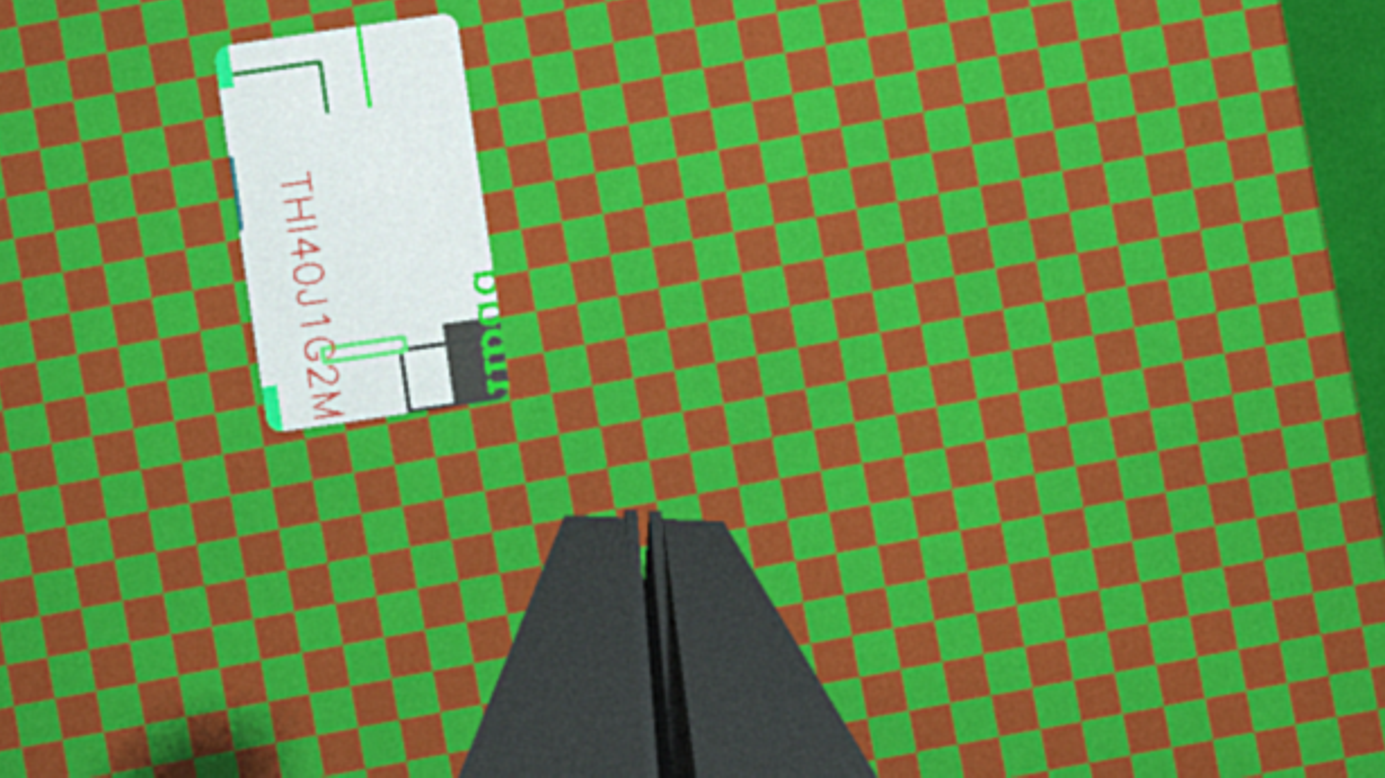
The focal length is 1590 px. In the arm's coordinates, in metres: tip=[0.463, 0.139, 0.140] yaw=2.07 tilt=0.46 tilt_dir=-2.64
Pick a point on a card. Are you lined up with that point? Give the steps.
Card: pixel (362, 222)
Spot straight below the gripper: (571, 375)
Error right in the image ≈ -0.047 m
Error up in the image ≈ 0.033 m
Image right, in the arm's axes = (cos(yaw), sin(yaw)) = (cos(2.07), sin(2.07)) = (-0.479, 0.878)
Image up, in the arm's axes = (-sin(yaw), cos(yaw)) = (-0.878, -0.479)
Move = error right × image right + error up × image up = -0.047 × (-0.479, 0.878) + 0.033 × (-0.878, -0.479) = (-0.006, -0.057) m
Goal = tip + move = (0.463, 0.139) + (-0.006, -0.057) = (0.457, 0.082) m
Length of the move = √((-0.006)² + (-0.057)²) = 0.057 m
Lined up (within 0.02 m)? 0.057 ≥ 0.02, so no
